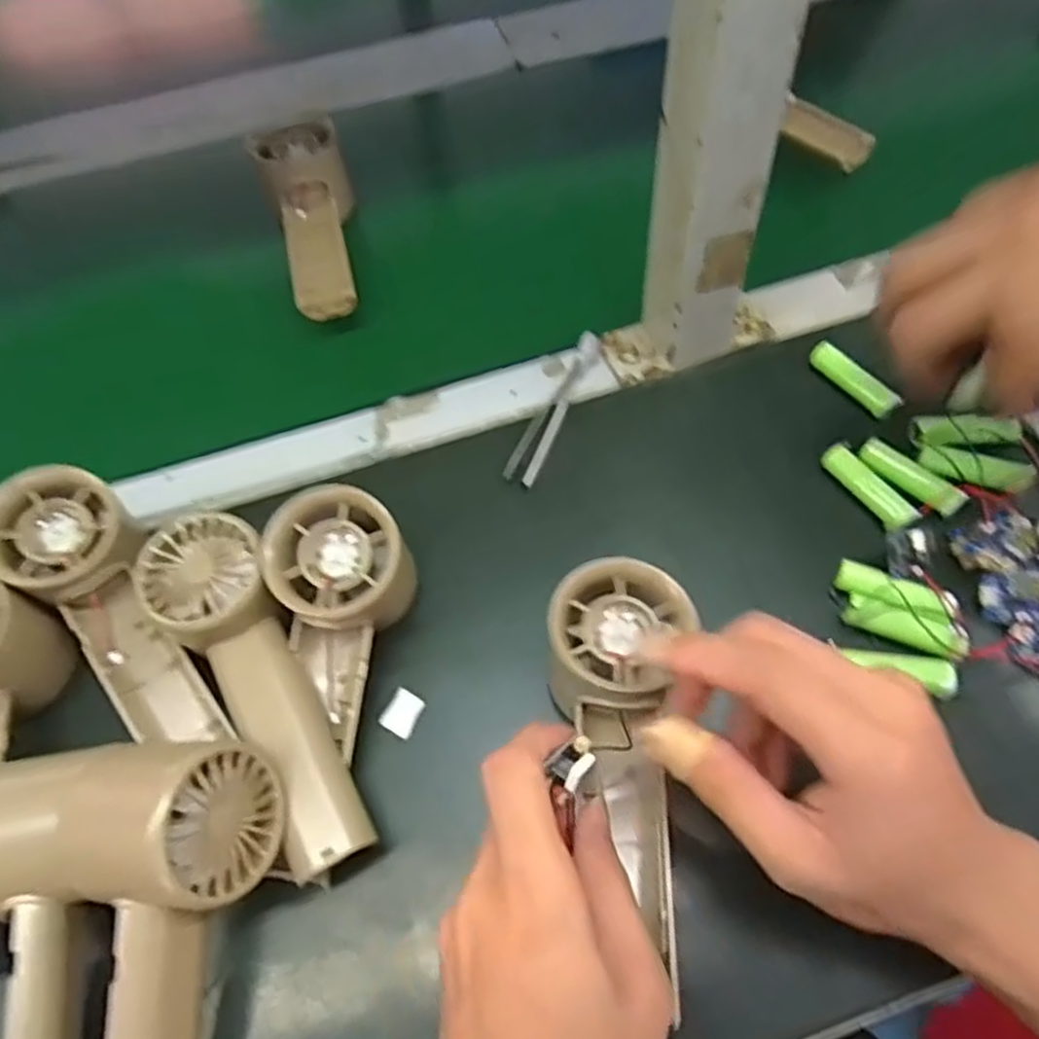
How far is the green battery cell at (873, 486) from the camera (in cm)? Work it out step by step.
Opposite edges: (825, 451), (908, 526)
Physical size across the line of sight ≈ 5.6 cm
Size in pixels = √((908 - 825)² + (526 - 451)²) = 112 px
Focal length ≈ 730 px
Distance = focal length · physical size / size in pixels = 730 · 5.6 / 112 = 36.5 cm
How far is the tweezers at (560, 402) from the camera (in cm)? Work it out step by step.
Opposite edges: (594, 334), (512, 481)
Physical size across the line of sight ≈ 9.3 cm
Size in pixels = √((594 - 512)² + (481 - 334)²) = 168 px
Distance = focal length · physical size / size in pixels = 730 · 9.3 / 168 = 40.4 cm
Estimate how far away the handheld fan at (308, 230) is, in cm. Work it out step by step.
Opposite edges: (286, 127), (343, 318)
Physical size across the line of sight ≈ 12.7 cm
Size in pixels = √((343 - 286)² + (318 - 127)²) = 199 px
Distance = focal length · physical size / size in pixels = 730 · 12.7 / 199 = 46.6 cm
